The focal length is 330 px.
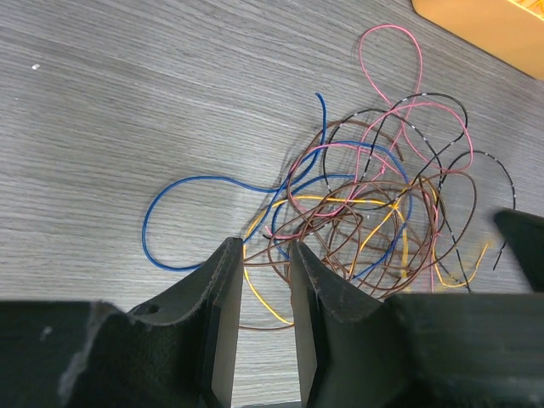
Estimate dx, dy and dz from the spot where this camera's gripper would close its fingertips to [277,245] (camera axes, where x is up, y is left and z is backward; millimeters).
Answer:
(-10, -7, -94)

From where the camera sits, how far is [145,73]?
186 millimetres

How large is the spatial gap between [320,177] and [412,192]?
94 mm

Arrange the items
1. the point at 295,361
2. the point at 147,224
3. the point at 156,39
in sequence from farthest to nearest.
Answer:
the point at 295,361, the point at 147,224, the point at 156,39

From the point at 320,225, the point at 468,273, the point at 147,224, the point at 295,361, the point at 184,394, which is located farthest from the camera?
the point at 468,273

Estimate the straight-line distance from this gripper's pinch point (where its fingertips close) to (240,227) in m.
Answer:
0.083

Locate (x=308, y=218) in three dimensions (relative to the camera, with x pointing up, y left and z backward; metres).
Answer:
(-0.010, -0.026, -0.246)

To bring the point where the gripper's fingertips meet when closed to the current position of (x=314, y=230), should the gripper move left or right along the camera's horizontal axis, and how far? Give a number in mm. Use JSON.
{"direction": "right", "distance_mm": 35}

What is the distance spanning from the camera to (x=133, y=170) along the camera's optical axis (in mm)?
195

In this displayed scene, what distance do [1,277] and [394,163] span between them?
0.896 ft

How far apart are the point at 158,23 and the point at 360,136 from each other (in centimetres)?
15.4

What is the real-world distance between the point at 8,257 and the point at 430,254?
31.8 centimetres

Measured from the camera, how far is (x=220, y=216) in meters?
0.223

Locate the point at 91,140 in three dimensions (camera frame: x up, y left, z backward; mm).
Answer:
(36, 101, -184)

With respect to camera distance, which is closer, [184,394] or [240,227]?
[184,394]

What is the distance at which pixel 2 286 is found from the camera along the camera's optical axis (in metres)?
0.184

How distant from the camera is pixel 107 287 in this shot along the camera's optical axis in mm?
206

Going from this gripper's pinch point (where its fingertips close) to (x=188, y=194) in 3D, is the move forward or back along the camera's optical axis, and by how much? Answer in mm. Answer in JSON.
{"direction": "forward", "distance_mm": 62}

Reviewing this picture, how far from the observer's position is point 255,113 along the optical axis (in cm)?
21.5

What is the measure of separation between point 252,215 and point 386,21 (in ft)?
0.550

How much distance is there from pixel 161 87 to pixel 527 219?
0.256m

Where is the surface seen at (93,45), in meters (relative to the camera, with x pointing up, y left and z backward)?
(0.084, 0.094, -0.174)

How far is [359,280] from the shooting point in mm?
284

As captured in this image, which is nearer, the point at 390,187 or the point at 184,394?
the point at 184,394

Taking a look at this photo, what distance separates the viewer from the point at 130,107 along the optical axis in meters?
0.187

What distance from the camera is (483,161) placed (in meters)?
0.309

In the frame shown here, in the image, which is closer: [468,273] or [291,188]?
[291,188]
